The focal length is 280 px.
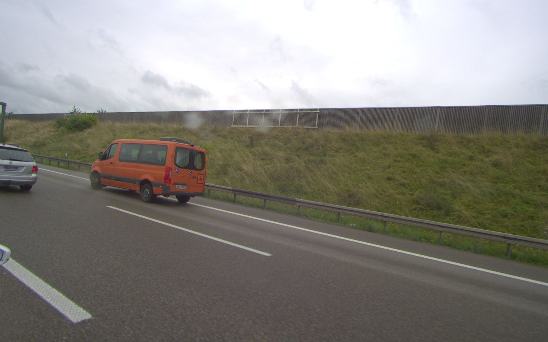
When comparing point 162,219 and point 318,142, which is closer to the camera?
point 162,219

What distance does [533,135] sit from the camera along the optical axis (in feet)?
61.4

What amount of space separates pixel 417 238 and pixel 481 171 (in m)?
8.76

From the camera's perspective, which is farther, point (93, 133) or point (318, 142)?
point (93, 133)

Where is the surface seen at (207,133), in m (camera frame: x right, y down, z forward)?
(-7.41, -4.76, 30.96)

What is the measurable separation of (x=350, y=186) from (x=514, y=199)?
25.9 feet

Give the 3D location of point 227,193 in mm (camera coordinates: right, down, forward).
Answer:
(-2914, 844, 17161)

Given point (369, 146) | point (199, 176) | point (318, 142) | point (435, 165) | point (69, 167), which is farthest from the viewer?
point (69, 167)

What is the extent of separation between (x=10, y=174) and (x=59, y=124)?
54885 mm

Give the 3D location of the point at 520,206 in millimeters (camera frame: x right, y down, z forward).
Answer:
(11523, 1247, 13249)

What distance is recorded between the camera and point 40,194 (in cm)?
899

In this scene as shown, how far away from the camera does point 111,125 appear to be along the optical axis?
42.6 metres

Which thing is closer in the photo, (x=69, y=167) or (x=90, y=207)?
(x=90, y=207)

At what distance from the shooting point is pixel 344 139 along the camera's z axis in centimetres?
2311

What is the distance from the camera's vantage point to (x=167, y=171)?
10101mm

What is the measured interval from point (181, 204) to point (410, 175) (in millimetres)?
13479

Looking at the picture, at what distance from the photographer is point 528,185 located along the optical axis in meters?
14.3

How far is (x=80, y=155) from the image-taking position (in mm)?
34137

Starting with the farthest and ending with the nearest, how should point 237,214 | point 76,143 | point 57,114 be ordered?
point 57,114
point 76,143
point 237,214

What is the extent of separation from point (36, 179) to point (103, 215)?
2.97 metres

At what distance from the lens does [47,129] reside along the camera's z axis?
49262 mm

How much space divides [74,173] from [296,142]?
56.4 feet

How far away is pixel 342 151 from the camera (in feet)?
70.8
